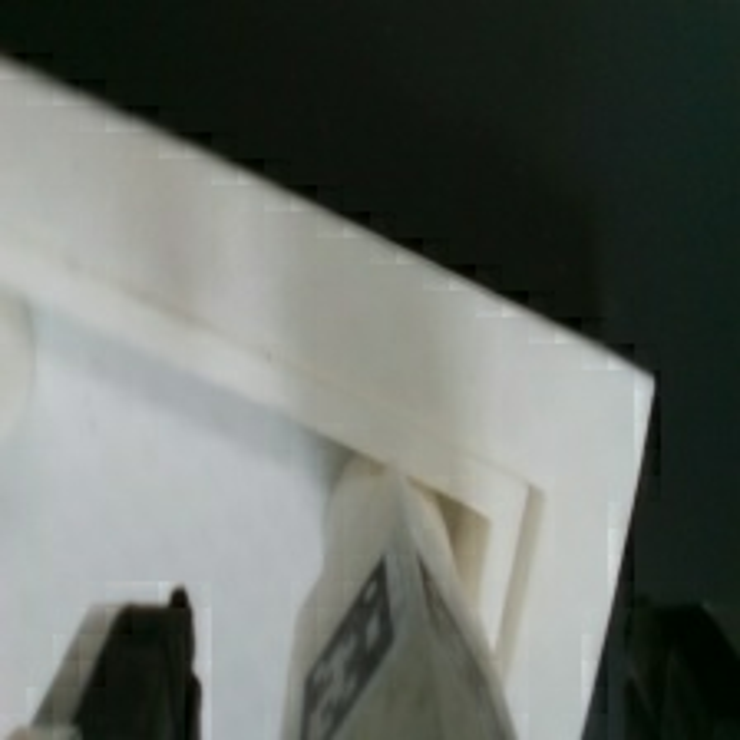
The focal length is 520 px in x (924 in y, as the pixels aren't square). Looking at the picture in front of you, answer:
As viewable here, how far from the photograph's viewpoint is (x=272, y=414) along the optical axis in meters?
0.137

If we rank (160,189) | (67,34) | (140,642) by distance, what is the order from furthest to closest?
1. (67,34)
2. (160,189)
3. (140,642)

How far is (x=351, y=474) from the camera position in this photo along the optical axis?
0.131m

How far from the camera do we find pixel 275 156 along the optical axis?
133 millimetres

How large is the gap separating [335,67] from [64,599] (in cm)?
10.7

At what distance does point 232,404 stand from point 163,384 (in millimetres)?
18

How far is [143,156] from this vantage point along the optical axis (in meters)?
0.104

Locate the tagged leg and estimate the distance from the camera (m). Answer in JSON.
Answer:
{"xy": [371, 635], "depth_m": 0.080}

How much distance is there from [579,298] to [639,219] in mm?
19

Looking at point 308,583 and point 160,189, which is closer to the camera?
point 160,189

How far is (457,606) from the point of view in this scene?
0.308 feet

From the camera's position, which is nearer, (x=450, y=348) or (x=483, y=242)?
(x=450, y=348)

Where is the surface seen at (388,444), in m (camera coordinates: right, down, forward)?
(0.003, 0.010, 0.112)

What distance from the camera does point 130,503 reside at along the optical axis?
0.138 meters

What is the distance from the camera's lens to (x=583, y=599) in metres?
0.118

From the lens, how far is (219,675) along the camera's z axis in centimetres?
14.4

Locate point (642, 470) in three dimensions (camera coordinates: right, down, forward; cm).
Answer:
(7.4, 1.7, 14.5)

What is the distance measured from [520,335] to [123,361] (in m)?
0.098
